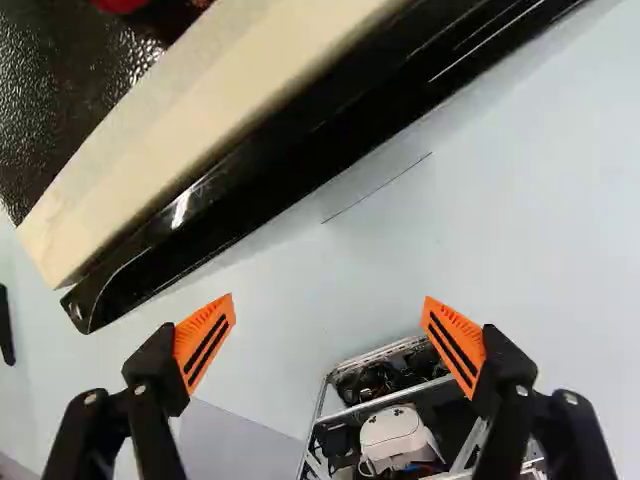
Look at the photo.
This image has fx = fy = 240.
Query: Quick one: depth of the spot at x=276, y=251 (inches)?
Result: About 39in.
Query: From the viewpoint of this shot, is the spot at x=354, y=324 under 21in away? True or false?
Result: False.
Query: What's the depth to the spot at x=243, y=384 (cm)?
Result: About 116cm.
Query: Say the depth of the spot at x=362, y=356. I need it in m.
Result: About 0.96m.
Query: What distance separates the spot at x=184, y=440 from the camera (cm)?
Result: About 130cm.
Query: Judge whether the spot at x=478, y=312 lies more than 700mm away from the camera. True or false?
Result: True.
